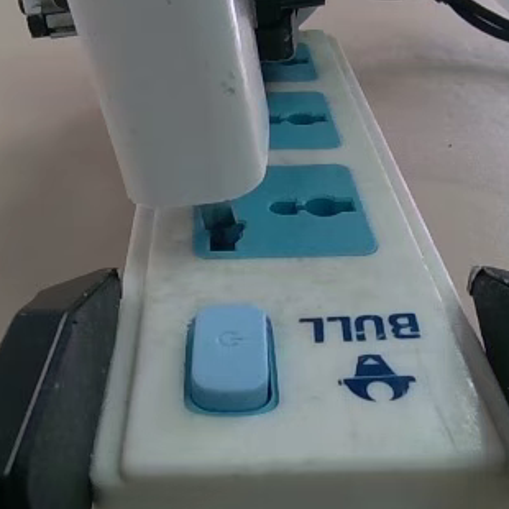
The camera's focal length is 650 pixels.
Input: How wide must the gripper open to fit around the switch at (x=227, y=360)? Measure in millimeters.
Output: 13
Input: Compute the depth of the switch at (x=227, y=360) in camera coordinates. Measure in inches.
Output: 4
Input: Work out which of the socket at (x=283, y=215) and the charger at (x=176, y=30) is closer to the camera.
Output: charger
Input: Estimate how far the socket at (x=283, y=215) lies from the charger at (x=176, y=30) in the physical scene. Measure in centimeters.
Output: 5
